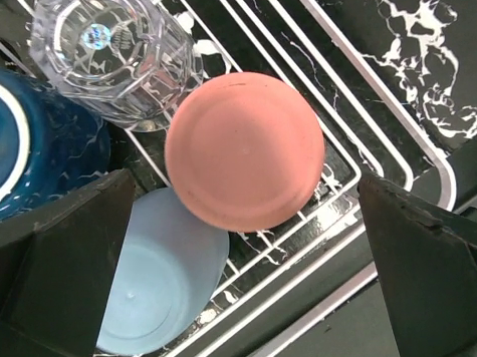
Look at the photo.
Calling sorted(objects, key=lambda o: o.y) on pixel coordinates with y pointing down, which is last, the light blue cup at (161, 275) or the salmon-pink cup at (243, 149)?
The light blue cup.
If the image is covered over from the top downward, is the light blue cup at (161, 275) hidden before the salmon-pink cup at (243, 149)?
No.
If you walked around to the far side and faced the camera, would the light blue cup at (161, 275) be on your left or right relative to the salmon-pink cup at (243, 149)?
Right.
